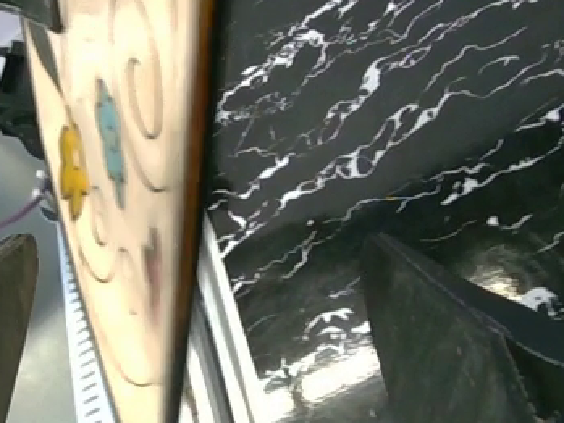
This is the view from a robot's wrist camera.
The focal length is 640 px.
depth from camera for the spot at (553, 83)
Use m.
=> 0.449
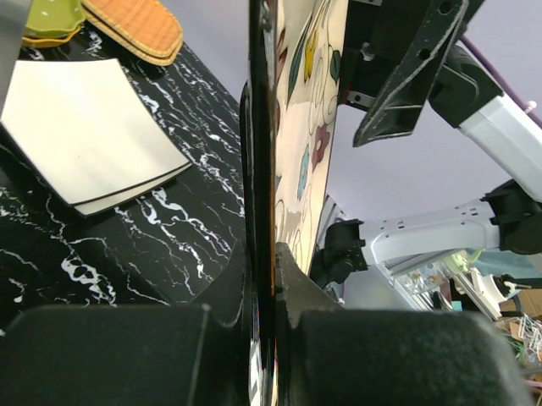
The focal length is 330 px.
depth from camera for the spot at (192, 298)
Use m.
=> 0.082
